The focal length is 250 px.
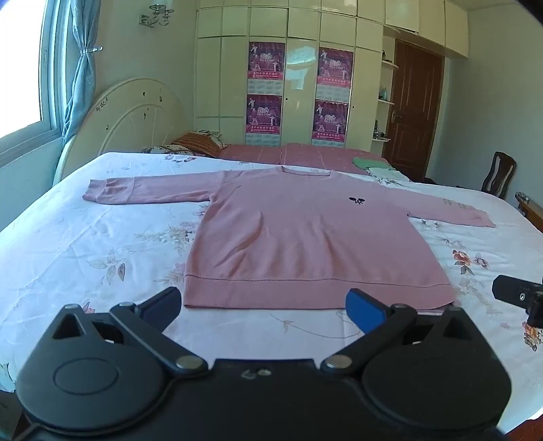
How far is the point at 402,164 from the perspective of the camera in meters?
3.14

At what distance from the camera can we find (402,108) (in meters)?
2.73

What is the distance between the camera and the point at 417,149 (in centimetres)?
300.2

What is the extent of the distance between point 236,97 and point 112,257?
2.55 metres

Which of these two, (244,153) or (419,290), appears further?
(244,153)

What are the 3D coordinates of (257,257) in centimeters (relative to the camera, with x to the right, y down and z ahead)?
(-1.4, 4.4, 42.9)

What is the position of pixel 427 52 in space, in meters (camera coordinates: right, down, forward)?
(2.180, -2.412, 2.236)

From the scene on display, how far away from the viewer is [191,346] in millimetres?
278

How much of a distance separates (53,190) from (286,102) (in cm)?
247.2

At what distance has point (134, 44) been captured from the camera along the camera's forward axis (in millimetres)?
1184

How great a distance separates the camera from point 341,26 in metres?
1.95

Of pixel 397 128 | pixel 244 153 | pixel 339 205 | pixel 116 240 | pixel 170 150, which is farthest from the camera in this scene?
pixel 397 128

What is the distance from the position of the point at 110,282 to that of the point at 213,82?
265.1cm

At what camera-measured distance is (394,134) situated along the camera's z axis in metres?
2.93

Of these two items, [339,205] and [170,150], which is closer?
[339,205]

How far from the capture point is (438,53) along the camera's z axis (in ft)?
7.19

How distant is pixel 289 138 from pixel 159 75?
1560 millimetres

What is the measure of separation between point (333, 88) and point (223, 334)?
2768mm

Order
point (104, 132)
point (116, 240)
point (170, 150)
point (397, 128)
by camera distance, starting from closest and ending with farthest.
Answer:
point (116, 240), point (104, 132), point (170, 150), point (397, 128)

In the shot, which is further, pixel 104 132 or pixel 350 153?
pixel 350 153

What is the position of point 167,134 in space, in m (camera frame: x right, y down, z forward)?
(-0.810, -0.798, 1.880)

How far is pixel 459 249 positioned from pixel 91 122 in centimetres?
153.5

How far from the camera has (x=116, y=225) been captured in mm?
489
